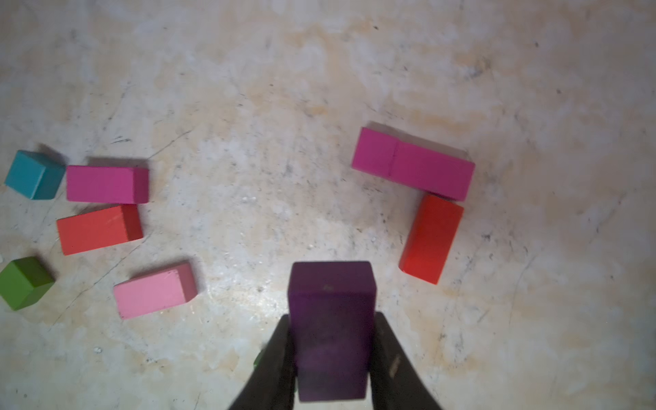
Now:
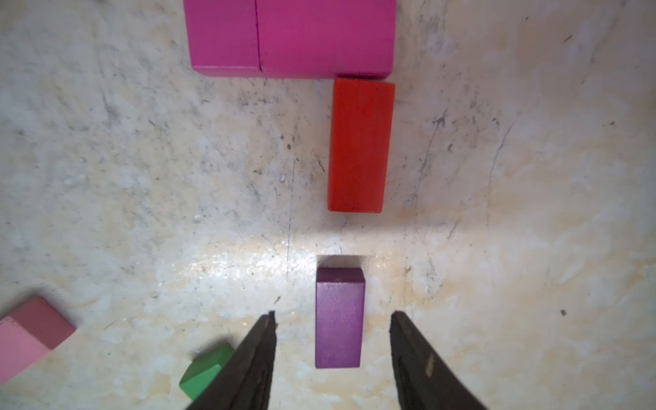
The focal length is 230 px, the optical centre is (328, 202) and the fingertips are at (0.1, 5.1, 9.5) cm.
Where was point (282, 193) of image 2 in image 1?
[370, 249]
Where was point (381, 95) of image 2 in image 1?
[454, 212]
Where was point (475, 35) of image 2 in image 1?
[518, 192]
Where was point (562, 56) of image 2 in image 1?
[576, 222]
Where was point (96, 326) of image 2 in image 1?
[211, 297]
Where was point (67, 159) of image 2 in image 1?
[250, 186]
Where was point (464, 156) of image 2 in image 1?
[499, 265]
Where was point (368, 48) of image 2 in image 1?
[453, 184]
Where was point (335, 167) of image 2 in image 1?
[412, 245]
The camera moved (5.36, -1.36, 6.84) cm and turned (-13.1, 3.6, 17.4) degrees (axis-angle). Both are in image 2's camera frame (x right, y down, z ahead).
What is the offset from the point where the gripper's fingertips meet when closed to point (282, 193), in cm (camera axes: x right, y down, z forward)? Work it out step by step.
Same point in image 1: (370, 249)
Lens distortion: small
Corrected for the turn = (370, 249) rotated by (13.1, -3.6, -17.4) degrees = (359, 184)
Parallax in x = 359 − 282 = 77 px
Pixels from centre = 359 − 328 = 31 px
Depth = (focal length × move right − pixels from centre × move ahead) / parallax = (230 × 5.36 − 31 × 6.84) / 77 = (1232.8 − 212.04) / 77 = 1020.76 / 77 = 13.3 cm
Right of the camera = (x − centre x) × depth / focal length = (282 − 328) × 13.3 / 230 = -2.7 cm
Down from the camera = (y − centre y) × depth / focal length = (193 − 202) × 13.3 / 230 = -0.5 cm
From the fingertips = (right, down, depth) − fingertips = (-2.7, -0.5, 13.3) − (0.1, 5.1, 9.5) = (-2.8, -5.6, 3.8) cm
Between the fingers? no
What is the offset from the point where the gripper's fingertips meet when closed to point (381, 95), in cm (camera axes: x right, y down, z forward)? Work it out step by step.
Same point in image 1: (454, 212)
Lens distortion: small
Corrected for the turn = (454, 212) rotated by (13.1, -3.6, -17.4) degrees = (429, 124)
Parallax in x = 429 − 381 = 48 px
Pixels from centre = 429 − 328 = 101 px
Depth = (focal length × move right − pixels from centre × move ahead) / parallax = (230 × 5.36 − 101 × 6.84) / 48 = (1232.8 − 690.84) / 48 = 541.96 / 48 = 11.3 cm
Right of the camera ≈ 2.6 cm
Down from the camera ≈ -4.9 cm
From the fingertips = (right, down, depth) − fingertips = (2.6, -4.9, 11.3) − (0.1, 5.1, 9.5) = (2.5, -10.0, 1.8) cm
Between the fingers? no
